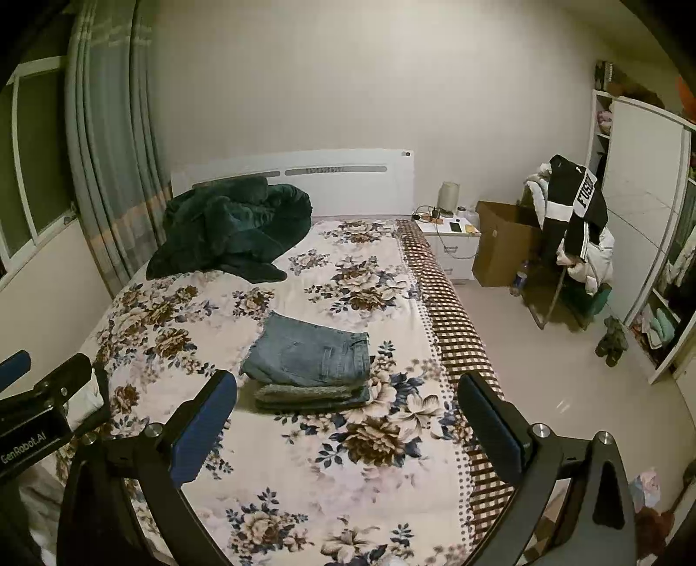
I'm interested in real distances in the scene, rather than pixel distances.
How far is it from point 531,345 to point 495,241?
73.8cm

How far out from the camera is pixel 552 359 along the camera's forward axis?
4.146ft

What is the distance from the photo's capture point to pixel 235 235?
116.0cm

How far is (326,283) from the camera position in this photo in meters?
1.117

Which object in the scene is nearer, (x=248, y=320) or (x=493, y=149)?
(x=248, y=320)

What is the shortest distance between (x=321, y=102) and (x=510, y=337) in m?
1.887

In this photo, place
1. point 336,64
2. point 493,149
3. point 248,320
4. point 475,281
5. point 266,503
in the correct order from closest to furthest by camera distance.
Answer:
point 266,503 → point 248,320 → point 336,64 → point 493,149 → point 475,281

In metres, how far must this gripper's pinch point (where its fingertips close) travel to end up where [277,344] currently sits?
0.554

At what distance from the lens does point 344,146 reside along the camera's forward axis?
1536 mm

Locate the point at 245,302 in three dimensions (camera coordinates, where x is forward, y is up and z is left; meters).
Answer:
(1.012, -0.034, 0.394)

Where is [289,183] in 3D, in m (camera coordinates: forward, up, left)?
(1.625, 0.722, 0.368)

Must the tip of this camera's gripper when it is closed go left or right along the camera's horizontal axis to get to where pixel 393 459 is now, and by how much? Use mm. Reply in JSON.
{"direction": "right", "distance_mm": 113}

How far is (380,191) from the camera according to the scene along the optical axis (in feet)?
5.494

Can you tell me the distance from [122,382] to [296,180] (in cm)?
149.4

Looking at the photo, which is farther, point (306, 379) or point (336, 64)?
point (336, 64)

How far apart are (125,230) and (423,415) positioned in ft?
5.952

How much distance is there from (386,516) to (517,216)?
2241mm

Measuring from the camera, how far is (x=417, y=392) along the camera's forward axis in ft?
2.248

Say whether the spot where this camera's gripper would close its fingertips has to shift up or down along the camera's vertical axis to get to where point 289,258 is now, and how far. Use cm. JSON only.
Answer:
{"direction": "up", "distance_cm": 21.2}

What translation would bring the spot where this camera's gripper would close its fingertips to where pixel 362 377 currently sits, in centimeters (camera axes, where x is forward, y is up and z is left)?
(46.8, -15.4, -3.8)

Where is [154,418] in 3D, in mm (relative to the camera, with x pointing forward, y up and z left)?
(585, -371, 571)

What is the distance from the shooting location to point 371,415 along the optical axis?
0.639 m

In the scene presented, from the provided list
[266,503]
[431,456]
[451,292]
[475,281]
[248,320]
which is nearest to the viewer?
[266,503]

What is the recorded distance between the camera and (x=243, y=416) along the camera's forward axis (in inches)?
24.98

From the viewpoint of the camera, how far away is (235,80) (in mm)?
1197

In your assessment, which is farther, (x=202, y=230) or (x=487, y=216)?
(x=487, y=216)

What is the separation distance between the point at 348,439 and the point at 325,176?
151.8 centimetres
